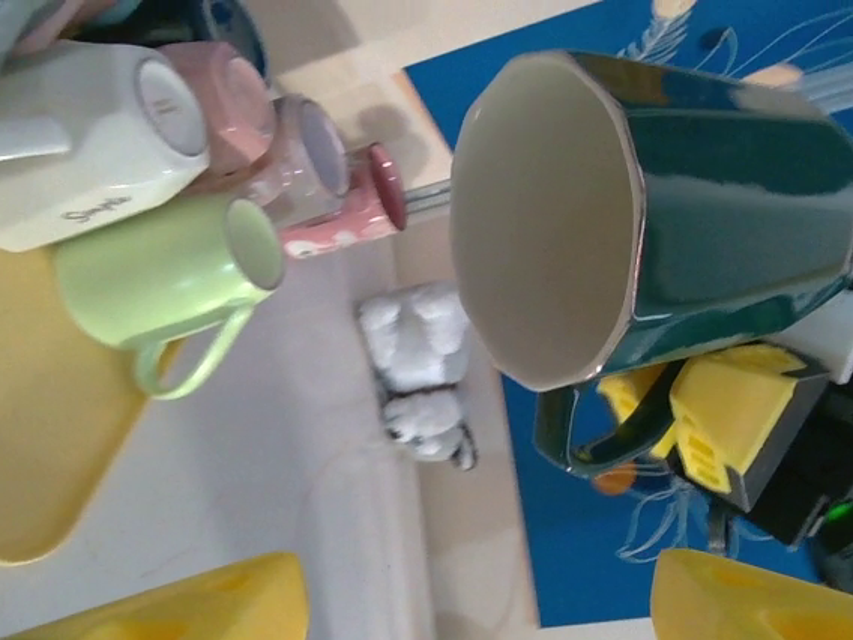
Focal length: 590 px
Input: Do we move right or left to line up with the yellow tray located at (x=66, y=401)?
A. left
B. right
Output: A
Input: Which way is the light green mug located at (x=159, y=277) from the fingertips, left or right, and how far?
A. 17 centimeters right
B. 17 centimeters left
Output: B
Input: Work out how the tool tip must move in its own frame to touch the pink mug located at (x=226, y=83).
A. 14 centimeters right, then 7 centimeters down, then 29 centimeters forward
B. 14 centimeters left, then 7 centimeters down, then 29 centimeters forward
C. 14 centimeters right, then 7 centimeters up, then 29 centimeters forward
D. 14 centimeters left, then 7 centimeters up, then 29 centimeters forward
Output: D
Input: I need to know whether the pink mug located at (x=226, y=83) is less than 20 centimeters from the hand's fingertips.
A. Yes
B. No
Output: B
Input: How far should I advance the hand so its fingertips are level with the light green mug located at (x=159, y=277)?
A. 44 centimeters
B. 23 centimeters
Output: B
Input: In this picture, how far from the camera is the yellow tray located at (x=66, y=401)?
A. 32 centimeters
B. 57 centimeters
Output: A
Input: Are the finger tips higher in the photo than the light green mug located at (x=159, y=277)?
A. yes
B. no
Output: B
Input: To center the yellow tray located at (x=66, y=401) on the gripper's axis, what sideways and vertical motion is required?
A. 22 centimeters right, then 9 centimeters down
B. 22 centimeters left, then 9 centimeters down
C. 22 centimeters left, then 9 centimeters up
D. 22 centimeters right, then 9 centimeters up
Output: B
